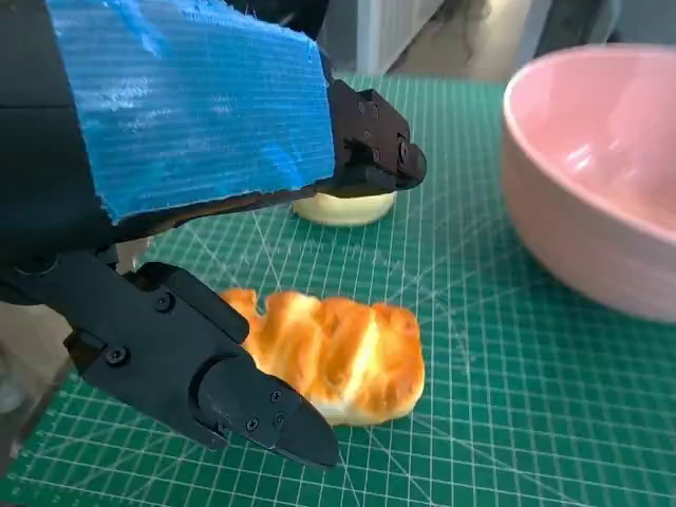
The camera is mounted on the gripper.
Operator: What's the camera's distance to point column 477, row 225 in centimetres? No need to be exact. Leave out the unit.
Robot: 30
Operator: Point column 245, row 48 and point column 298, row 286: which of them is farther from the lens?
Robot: point column 298, row 286
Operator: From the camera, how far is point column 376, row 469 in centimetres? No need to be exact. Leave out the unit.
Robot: 19
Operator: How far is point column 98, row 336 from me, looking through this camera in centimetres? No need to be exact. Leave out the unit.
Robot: 7
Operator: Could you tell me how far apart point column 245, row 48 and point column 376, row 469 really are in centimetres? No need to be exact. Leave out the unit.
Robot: 19
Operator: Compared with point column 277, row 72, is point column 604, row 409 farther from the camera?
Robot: yep
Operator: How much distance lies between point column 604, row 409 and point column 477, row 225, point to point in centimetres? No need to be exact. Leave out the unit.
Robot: 14
